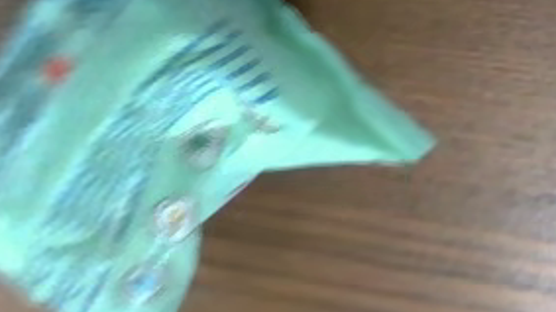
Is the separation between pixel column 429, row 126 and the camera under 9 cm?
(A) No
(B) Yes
(A) No

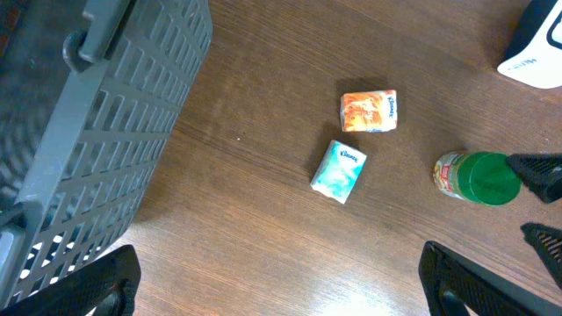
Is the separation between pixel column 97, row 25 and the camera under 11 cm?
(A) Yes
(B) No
(B) No

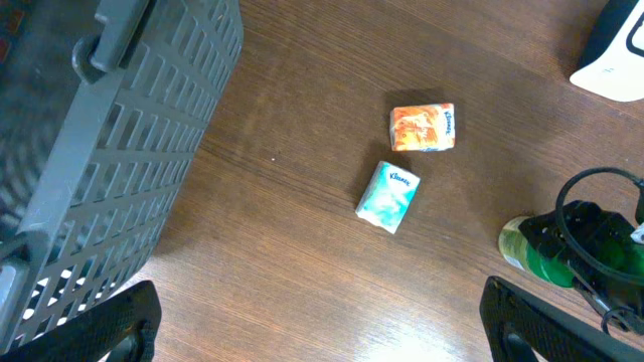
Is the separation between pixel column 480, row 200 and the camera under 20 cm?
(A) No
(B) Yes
(A) No

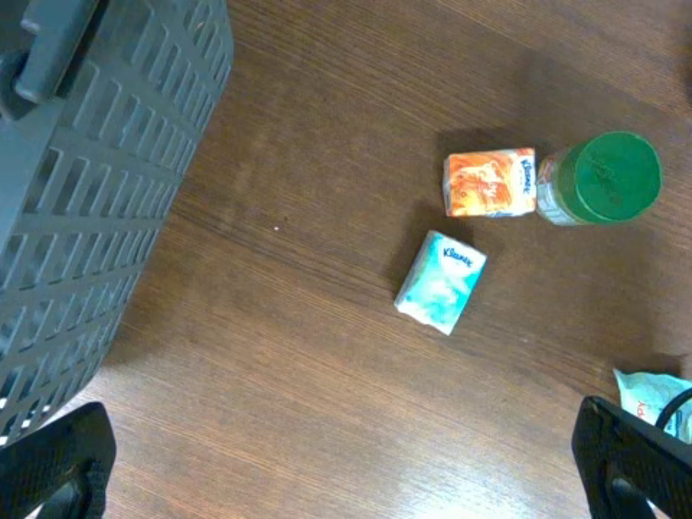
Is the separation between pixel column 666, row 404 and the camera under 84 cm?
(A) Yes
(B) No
(A) Yes

